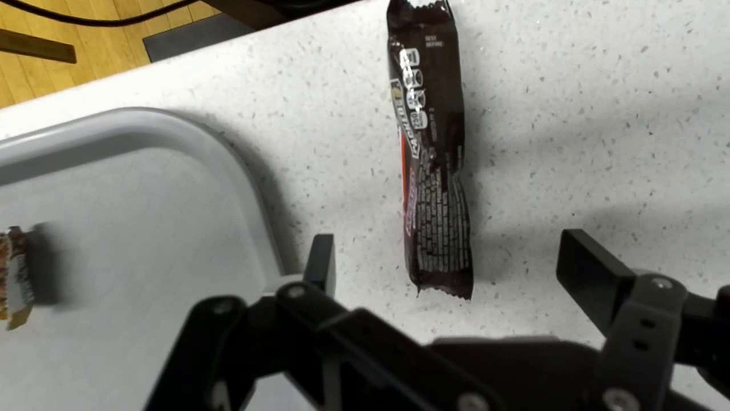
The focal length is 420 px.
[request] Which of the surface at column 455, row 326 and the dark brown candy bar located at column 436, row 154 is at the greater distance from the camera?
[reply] the surface at column 455, row 326
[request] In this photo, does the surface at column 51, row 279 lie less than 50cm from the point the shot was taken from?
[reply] yes
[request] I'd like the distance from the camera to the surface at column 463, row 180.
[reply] 21.1cm
